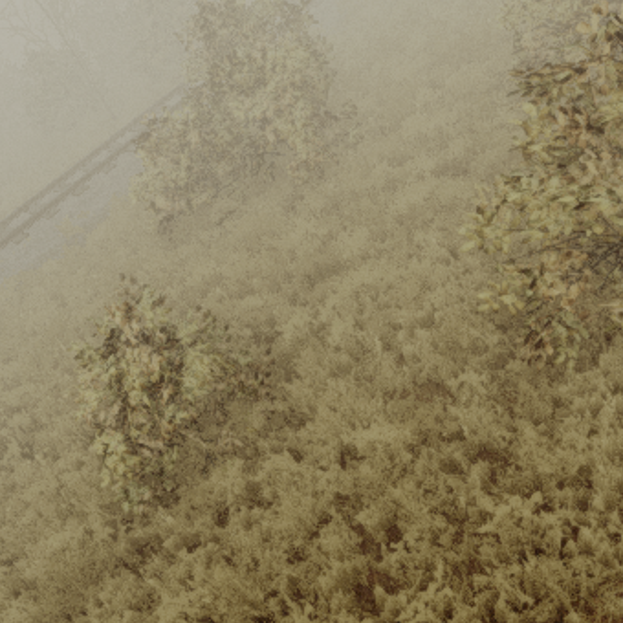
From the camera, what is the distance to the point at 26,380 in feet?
32.8

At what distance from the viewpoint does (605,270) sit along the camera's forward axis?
639cm

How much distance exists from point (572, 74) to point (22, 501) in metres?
8.31

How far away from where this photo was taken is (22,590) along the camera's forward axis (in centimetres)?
650

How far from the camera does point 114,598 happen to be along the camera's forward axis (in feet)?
19.7

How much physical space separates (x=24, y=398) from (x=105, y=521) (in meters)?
3.53

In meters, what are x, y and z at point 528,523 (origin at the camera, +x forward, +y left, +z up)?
(4.97, -1.70, -1.69)

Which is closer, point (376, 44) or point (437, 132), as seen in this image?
point (437, 132)

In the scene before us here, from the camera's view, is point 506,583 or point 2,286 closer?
point 506,583

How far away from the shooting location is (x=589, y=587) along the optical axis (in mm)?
4625

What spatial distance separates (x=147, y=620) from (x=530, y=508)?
11.8 feet

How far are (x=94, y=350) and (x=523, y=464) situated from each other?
15.5 ft

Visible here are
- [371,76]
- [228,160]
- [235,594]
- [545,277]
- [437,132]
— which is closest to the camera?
[545,277]

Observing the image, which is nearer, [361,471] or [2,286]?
[361,471]

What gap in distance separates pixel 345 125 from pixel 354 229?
3789 millimetres

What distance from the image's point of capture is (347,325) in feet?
24.6

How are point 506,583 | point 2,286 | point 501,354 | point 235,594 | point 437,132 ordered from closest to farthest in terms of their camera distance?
point 506,583
point 235,594
point 501,354
point 437,132
point 2,286

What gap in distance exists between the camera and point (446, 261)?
8.12m

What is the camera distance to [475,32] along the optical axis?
484 inches

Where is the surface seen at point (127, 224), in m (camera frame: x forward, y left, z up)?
(12.48, 4.09, 1.93)

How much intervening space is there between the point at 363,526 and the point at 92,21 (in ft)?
92.3

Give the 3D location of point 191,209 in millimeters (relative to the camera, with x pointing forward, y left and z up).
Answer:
(10808, 2300, 1929)

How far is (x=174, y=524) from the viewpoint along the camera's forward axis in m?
6.09
